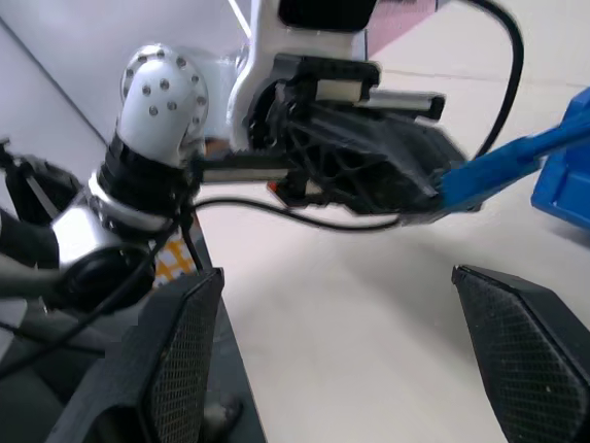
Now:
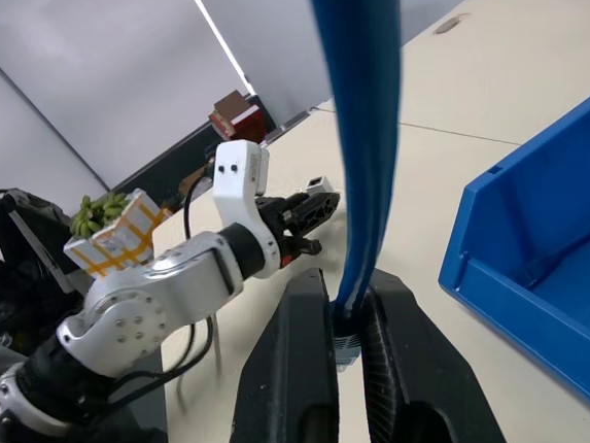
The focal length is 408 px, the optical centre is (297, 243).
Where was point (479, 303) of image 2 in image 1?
[580, 213]
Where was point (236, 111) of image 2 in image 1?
hidden
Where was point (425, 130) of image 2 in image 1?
[478, 80]
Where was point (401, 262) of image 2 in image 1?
hidden
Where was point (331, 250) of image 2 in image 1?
hidden
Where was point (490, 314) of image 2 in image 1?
out of view
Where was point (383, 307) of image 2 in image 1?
on the gripper
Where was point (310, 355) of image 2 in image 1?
on the gripper
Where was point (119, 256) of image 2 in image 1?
hidden
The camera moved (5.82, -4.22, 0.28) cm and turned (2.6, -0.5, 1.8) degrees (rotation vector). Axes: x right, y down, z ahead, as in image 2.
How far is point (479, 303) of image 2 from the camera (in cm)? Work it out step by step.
Same point in image 1: (580, 213)
Lens distortion: small
Corrected for the turn = (580, 213) rotated by (-2.6, 0.5, -1.8) degrees = (584, 222)
Parallax in x = 584 - 479 = 105 px
Pixels from centre = 584 - 297 = 287 px
Depth = (focal length * move right - pixels from centre * move ahead) / parallax = (408 * 5.82 - 287 * 0.28) / 105 = (2374.56 - 80.36) / 105 = 2294.2 / 105 = 21.8 cm
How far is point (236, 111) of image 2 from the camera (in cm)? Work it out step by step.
Same point in image 1: hidden, so can't triangulate
Depth ~ 151.1 cm
